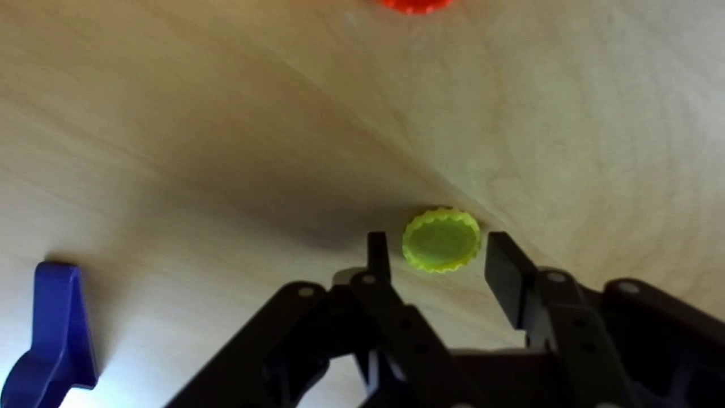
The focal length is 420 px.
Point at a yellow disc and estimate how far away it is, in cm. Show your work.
Location: (442, 237)
Edges: (402, 240), (481, 240)
Size in the image = 481 - 402 = 79 px
Actual size ≈ 3.2 cm
Distance from the camera = focal length * actual size / size in the image = 420 * 3.2 / 79 = 17.0 cm
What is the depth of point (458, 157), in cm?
14.9
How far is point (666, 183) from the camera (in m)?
0.156
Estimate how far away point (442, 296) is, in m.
0.198
